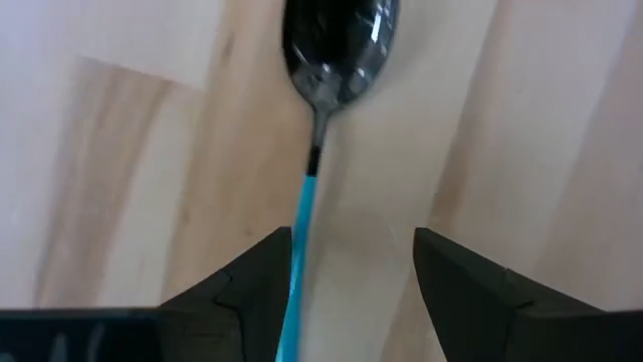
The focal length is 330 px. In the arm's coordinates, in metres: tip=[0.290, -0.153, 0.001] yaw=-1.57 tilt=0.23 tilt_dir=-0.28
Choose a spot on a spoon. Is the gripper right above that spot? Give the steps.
Spoon: at (338, 30)
Going straight down, the gripper lands at: (350, 233)
Error right in the image: about -0.006 m
Error up in the image: about 0.066 m
Image right, in the arm's axes = (cos(yaw), sin(yaw)) = (cos(-1.57), sin(-1.57)) = (0.001, -1.000)
Image up, in the arm's axes = (-sin(yaw), cos(yaw)) = (1.000, 0.001)
Move = error right * image right + error up * image up = -0.006 * (0.001, -1.000) + 0.066 * (1.000, 0.001) = (0.066, 0.006) m
Goal = tip + move = (0.290, -0.153) + (0.066, 0.006) = (0.356, -0.147) m
Length of the move = sqrt(0.066^2 + 0.006^2) = 0.066 m
Lined up (within 0.02 m)? 0.066 >= 0.02, so no
